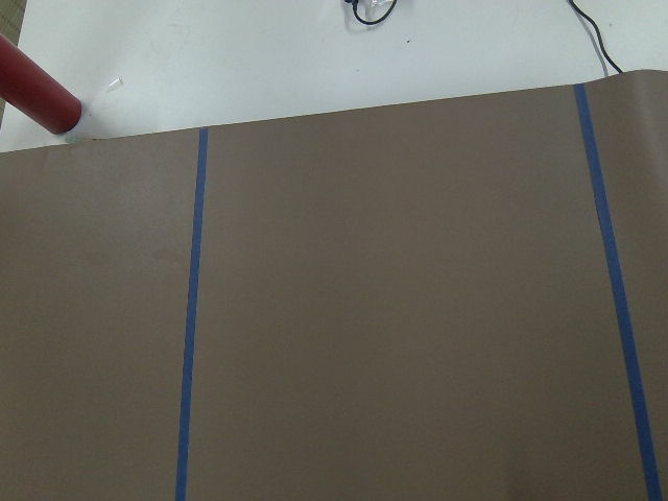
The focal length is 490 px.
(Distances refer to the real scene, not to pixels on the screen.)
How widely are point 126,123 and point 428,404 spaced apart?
1.888 ft

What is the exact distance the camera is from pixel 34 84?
65.3cm

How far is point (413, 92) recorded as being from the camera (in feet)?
2.091

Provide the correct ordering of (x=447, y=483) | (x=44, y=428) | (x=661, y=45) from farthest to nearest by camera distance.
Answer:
1. (x=661, y=45)
2. (x=44, y=428)
3. (x=447, y=483)

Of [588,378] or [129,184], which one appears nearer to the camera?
[588,378]

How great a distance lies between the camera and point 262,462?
1.454 feet

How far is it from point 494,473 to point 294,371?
19.4 centimetres

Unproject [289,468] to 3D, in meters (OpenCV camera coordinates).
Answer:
(-0.040, 0.194, 0.438)

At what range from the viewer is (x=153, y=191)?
1.787 feet

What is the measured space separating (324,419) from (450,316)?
5.87 inches

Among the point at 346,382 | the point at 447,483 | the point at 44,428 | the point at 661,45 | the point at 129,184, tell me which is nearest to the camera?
the point at 447,483

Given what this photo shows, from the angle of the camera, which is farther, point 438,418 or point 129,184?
point 129,184

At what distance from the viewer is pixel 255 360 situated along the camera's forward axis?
47.1 cm

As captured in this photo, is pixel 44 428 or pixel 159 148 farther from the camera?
pixel 159 148

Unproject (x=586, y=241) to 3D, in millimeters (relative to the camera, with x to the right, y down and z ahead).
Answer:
(231, -11, 445)

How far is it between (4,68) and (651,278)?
2.516 feet

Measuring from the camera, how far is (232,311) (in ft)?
1.604

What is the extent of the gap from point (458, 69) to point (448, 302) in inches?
13.54

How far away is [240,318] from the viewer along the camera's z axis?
48.5cm

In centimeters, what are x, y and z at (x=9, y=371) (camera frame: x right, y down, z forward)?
(-34.6, 12.6, 51.5)

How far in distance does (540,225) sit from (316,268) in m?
0.217

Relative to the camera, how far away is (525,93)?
0.496m

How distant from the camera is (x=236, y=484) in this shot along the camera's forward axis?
1.450ft
